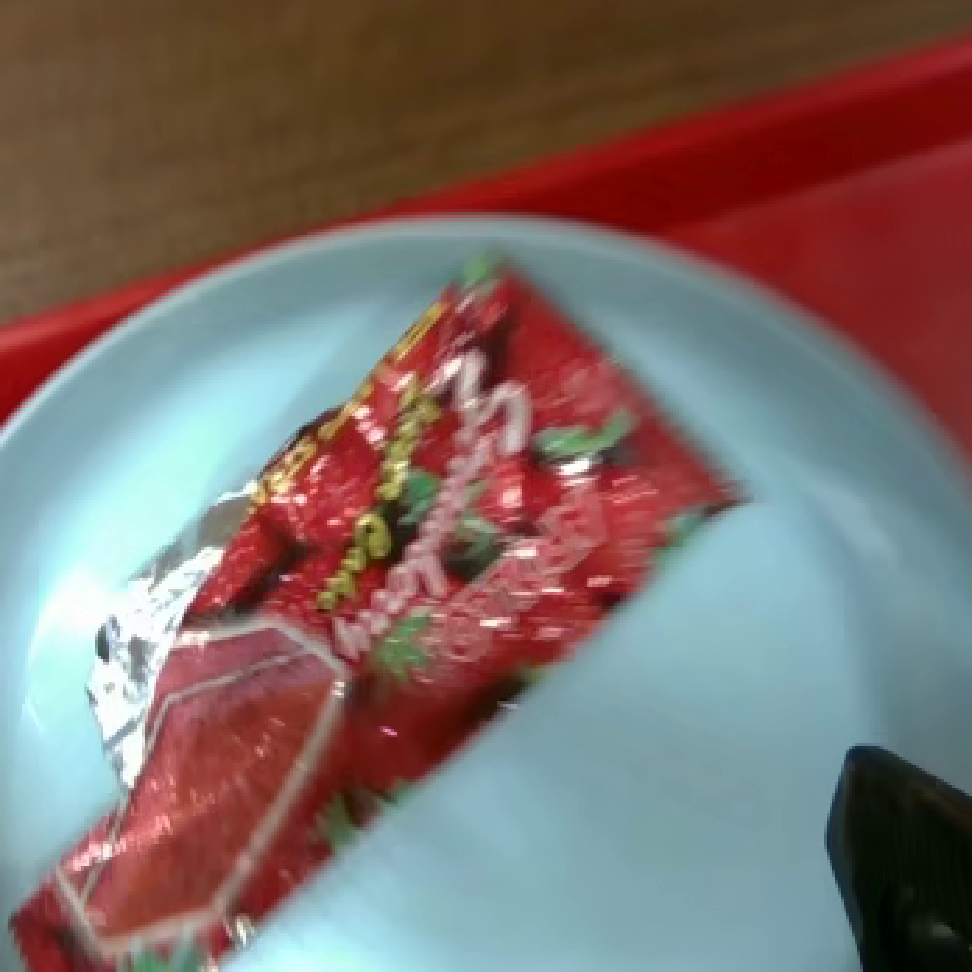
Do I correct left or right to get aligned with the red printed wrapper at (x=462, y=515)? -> right
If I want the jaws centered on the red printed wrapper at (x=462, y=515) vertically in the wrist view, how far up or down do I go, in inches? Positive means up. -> 0.2
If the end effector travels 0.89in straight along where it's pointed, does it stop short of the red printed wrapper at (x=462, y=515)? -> yes
